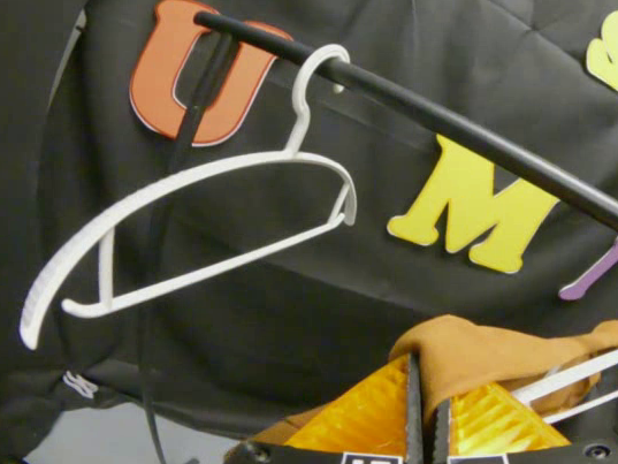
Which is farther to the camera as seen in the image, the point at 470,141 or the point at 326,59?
the point at 326,59

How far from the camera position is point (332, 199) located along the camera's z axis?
686mm

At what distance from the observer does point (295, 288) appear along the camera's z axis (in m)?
0.78

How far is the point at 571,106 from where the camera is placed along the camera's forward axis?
0.56 m

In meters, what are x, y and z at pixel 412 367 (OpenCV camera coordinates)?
(0.034, 0.057, 0.123)

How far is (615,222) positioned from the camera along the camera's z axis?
13.9 cm

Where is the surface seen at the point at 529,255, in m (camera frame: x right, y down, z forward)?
(0.489, 0.069, 0.718)

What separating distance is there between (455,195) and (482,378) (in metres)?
0.61

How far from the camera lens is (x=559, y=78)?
0.54m

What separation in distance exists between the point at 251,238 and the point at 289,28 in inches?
17.80

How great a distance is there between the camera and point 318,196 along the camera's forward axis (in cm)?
68.5

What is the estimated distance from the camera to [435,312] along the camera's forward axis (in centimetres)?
78.6

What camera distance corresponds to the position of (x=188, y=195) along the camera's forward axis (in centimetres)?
70.8

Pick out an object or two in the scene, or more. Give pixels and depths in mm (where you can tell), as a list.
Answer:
- garment [489,356]: 122 mm
- white hanger [604,373]
- black rail [524,165]: 158 mm

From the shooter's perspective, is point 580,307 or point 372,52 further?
point 580,307

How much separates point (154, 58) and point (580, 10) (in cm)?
85.7

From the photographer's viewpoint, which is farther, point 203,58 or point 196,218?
point 196,218

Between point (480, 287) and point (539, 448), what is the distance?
76.3cm
